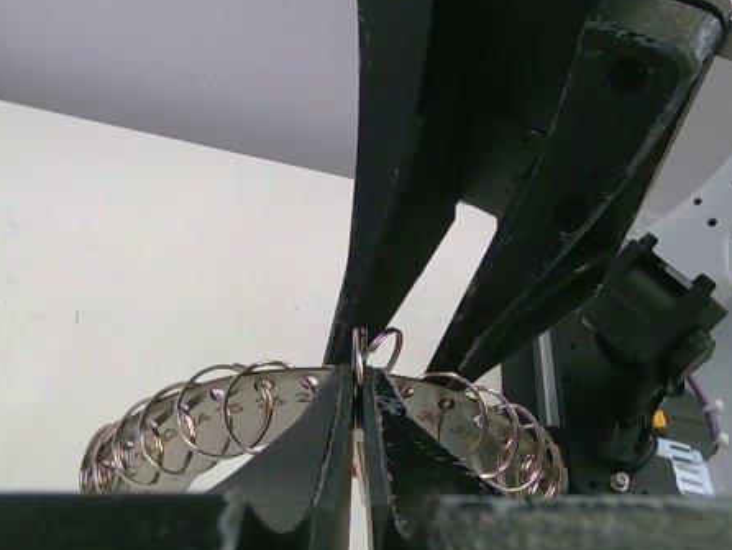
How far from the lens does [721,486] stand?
485mm

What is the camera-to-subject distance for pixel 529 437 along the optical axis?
0.552 ft

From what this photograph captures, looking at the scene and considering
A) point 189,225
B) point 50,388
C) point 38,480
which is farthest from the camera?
point 189,225

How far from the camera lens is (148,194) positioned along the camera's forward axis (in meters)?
0.644

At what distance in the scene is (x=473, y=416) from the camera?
0.536ft

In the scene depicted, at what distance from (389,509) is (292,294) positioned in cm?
50.4

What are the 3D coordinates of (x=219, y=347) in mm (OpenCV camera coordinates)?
(-116, 58, 509)

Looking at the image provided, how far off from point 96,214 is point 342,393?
54.7 centimetres

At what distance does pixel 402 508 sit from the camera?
2.82 inches

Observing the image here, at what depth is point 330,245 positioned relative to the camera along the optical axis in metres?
0.631

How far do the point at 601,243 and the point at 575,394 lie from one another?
36.4 cm

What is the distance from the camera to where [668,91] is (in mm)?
122

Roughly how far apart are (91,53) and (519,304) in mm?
720

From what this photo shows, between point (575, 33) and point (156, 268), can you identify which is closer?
point (575, 33)

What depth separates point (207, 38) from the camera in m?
0.713

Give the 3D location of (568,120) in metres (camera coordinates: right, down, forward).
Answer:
(0.043, -0.032, 0.137)

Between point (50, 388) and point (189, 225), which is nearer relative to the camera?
point (50, 388)

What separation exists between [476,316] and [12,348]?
426 mm

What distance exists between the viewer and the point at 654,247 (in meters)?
0.437

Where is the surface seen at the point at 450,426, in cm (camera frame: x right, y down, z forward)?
(2.2, 3.9, 16.4)

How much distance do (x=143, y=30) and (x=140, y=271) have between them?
12.28 inches

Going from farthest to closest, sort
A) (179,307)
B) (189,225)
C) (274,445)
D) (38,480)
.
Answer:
(189,225) → (179,307) → (38,480) → (274,445)

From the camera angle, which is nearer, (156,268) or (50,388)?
(50,388)
